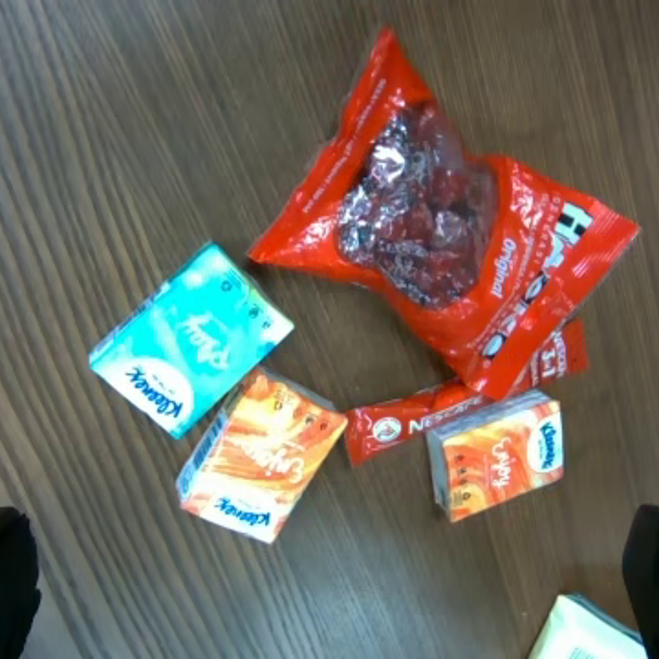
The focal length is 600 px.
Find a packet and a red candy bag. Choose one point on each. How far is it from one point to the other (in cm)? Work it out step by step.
Packet: pixel (275, 431), depth ≈ 27.6 cm
Red candy bag: pixel (416, 220), depth ≈ 26.3 cm
Offset in the image plane ≈ 11.4 cm
Depth offset = 27.6 − 26.3 = 1.3 cm
Distance = √(offset in the image plane² + depth offset²) = √(11.4² + 1.3²) = 11.5 cm
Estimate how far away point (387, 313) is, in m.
0.310
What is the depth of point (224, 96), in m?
0.260
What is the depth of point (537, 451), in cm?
33.0
